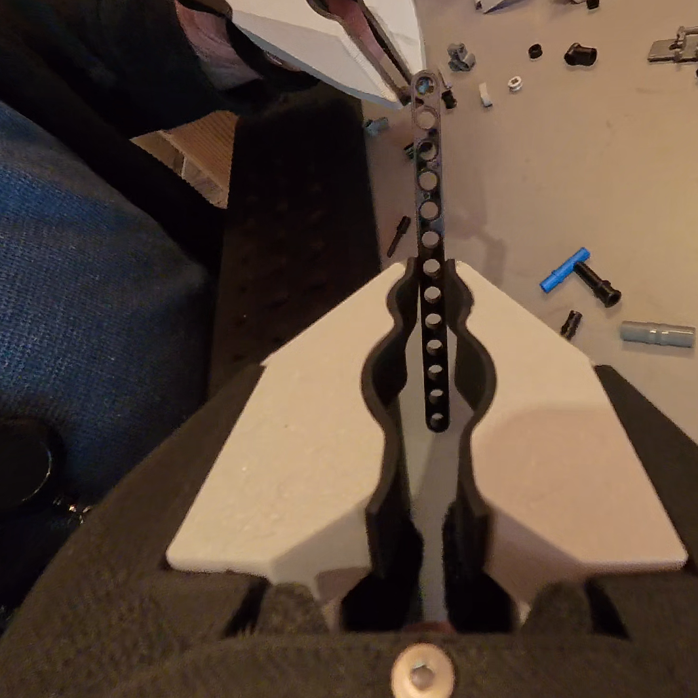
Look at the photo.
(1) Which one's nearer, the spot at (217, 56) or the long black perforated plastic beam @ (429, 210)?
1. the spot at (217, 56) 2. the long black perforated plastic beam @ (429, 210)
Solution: 2
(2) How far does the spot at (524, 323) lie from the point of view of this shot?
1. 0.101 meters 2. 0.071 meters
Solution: 1
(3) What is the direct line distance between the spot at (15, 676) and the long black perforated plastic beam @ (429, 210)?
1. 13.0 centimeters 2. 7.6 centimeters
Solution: 1
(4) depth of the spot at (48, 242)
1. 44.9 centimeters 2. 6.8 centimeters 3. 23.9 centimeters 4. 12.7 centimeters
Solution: 3
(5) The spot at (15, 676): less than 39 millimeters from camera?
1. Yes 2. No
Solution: 2
